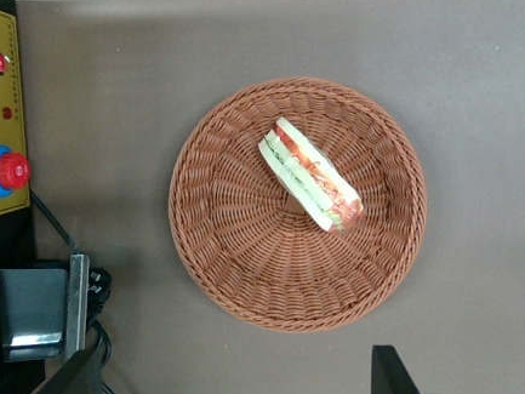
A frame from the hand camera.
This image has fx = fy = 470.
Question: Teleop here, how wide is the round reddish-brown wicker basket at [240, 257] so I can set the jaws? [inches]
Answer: roughly 11.5in

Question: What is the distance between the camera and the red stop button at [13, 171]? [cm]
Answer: Depth: 51.6cm.

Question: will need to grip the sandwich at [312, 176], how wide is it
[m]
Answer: My estimate is 0.052m.

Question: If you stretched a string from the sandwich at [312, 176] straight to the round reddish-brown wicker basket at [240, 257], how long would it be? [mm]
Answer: 161mm or so.

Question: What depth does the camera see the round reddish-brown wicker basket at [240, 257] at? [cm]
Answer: Estimated at 58.0cm.

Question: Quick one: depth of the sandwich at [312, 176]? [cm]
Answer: Roughly 49.0cm from the viewpoint.

